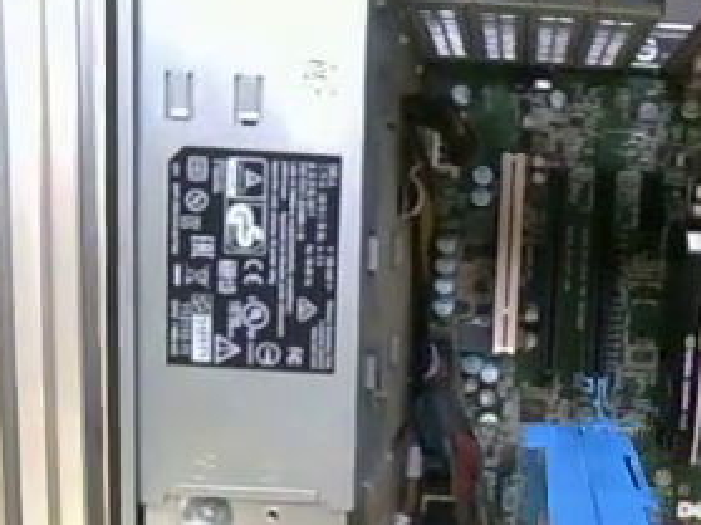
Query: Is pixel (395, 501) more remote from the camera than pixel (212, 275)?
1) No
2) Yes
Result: 2) Yes
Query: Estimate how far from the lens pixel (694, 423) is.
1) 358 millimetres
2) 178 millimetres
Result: 1) 358 millimetres
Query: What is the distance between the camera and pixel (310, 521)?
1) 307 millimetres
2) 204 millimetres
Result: 1) 307 millimetres
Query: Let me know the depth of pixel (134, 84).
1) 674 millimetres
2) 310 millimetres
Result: 2) 310 millimetres
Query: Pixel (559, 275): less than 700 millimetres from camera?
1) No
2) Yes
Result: 2) Yes
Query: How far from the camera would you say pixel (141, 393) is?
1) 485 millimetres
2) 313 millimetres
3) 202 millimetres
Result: 2) 313 millimetres
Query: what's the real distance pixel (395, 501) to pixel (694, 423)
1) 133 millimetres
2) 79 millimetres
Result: 1) 133 millimetres
